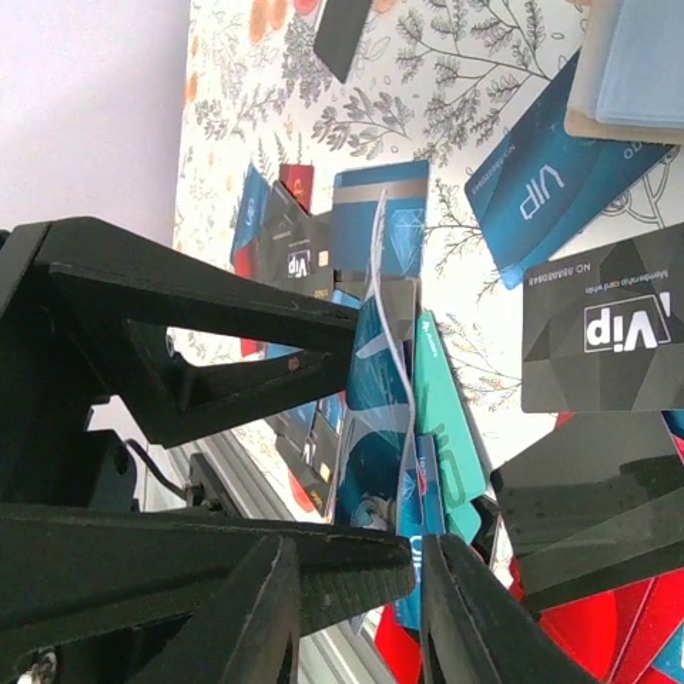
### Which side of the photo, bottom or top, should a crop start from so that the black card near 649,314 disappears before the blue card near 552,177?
bottom

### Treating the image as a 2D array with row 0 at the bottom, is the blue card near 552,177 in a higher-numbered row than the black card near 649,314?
yes

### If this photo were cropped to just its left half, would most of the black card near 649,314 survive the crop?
no

